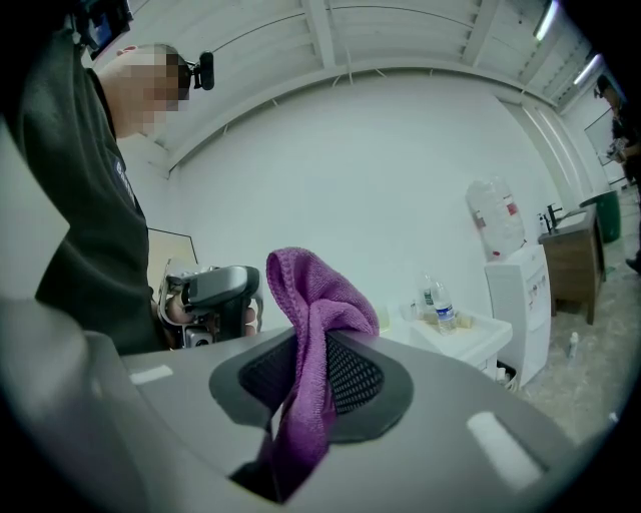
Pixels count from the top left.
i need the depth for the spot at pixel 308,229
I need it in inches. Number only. 36.2
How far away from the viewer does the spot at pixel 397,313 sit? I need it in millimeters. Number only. 776
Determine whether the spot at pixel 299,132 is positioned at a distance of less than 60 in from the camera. Yes.
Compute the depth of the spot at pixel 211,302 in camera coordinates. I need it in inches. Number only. 5.3
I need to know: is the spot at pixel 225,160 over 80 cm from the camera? Yes.
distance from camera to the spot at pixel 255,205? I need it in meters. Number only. 1.012
